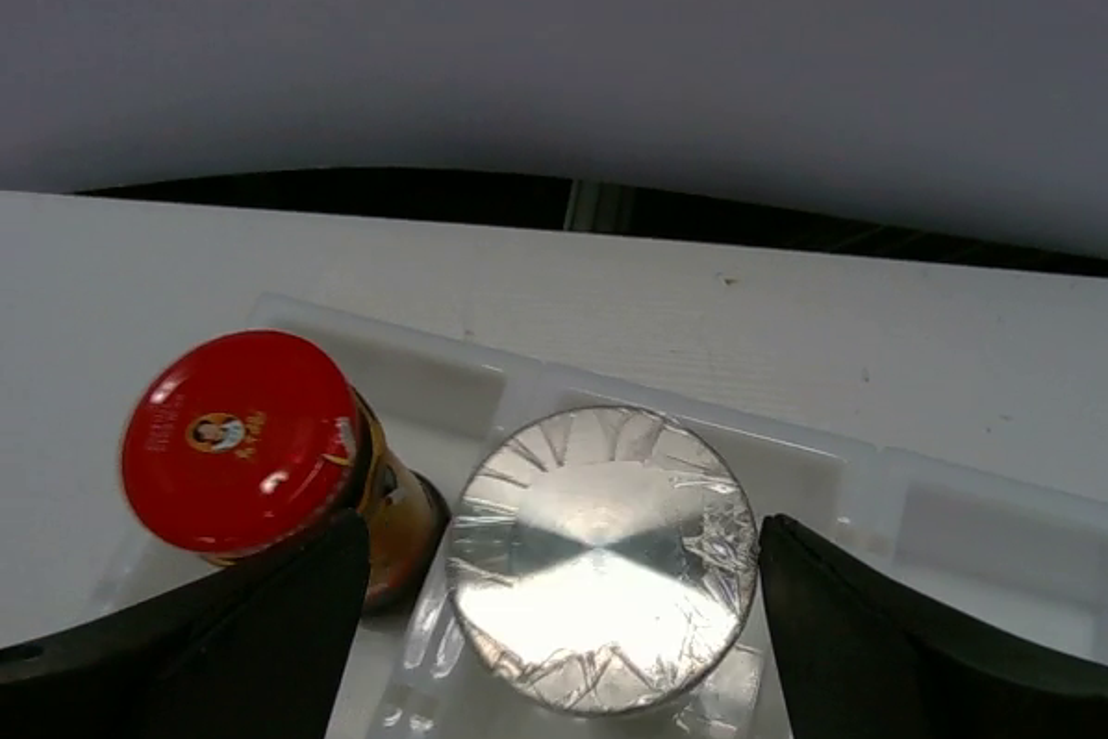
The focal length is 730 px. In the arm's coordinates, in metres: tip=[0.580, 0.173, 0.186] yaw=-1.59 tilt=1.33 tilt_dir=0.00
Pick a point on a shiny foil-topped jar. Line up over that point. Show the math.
Shiny foil-topped jar: pixel (603, 556)
Going straight down, the gripper lands at: (564, 535)
Error right in the image ≈ 0.008 m
Error up in the image ≈ -0.005 m
Image right, in the arm's axes = (cos(yaw), sin(yaw)) = (cos(-1.59), sin(-1.59)) = (-0.019, -1.000)
Image up, in the arm's axes = (-sin(yaw), cos(yaw)) = (1.000, -0.019)
Move = error right × image right + error up × image up = 0.008 × (-0.019, -1.000) + (-0.005) × (1.000, -0.019) = (-0.005, -0.008) m
Target = tip + move = (0.580, 0.173) + (-0.005, -0.008) = (0.575, 0.165) m
Distance to move = √((-0.005)² + (-0.008)²) = 0.009 m
Already lined up (within 0.02 m)? 0.009 < 0.02, so yes
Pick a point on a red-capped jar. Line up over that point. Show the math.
Red-capped jar: pixel (243, 441)
Going straight down, the gripper lands at: (564, 535)
Error right in the image ≈ -0.091 m
Error up in the image ≈ 0.035 m
Image right, in the arm's axes = (cos(yaw), sin(yaw)) = (cos(-1.59), sin(-1.59)) = (-0.019, -1.000)
Image up, in the arm's axes = (-sin(yaw), cos(yaw)) = (1.000, -0.019)
Move = error right × image right + error up × image up = -0.091 × (-0.019, -1.000) + 0.035 × (1.000, -0.019) = (0.037, 0.090) m
Target = tip + move = (0.580, 0.173) + (0.037, 0.090) = (0.617, 0.263) m
Distance to move = √(0.037² + 0.090²) = 0.097 m
Already lined up (within 0.02 m)? 0.097 ≥ 0.02, so no
